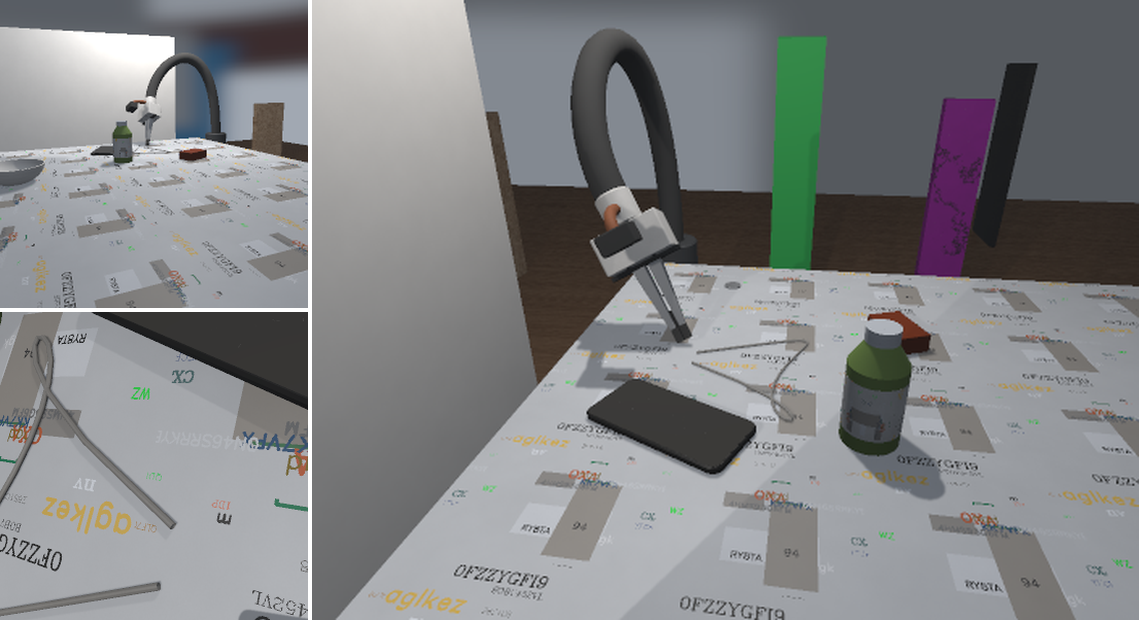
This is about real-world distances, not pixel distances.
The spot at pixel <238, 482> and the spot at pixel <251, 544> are 24 millimetres apart.
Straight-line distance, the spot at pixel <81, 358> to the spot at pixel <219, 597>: 143 millimetres.
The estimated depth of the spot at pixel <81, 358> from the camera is 203 millimetres.
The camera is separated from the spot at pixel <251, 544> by 130 millimetres.
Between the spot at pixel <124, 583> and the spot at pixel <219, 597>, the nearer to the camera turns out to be the spot at pixel <219, 597>.
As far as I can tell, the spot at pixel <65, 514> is 178 millimetres from the camera.
